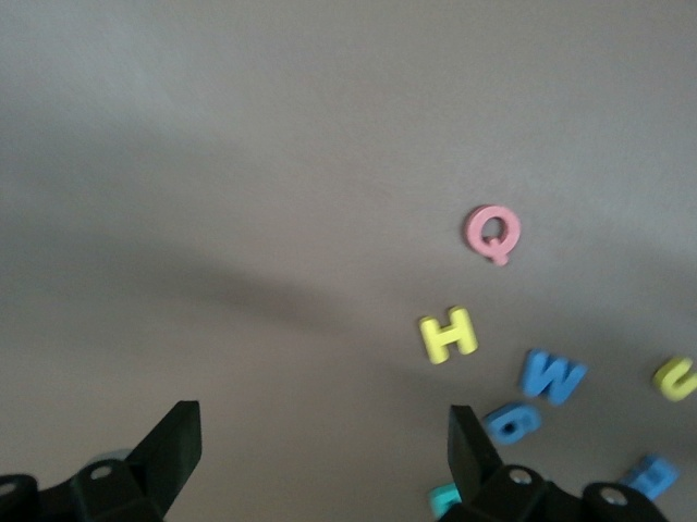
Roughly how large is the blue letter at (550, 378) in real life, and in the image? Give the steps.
Real span ≈ 3.9 cm
Edges: (524, 369), (575, 387)
Span in pixels = √((575 − 524)² + (387 − 369)²) = 54 px
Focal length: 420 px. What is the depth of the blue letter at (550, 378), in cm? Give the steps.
Depth = focal length × real span ÷ span in pixels = 420 × 3.9 ÷ 54 = 30.3 cm
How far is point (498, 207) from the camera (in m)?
0.265
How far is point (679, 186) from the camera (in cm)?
27.2
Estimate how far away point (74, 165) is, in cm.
25.7
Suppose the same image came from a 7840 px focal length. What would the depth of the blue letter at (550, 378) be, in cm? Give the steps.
Depth = focal length × real span ÷ span in pixels = 7840 × 3.9 ÷ 54 = 566.2 cm
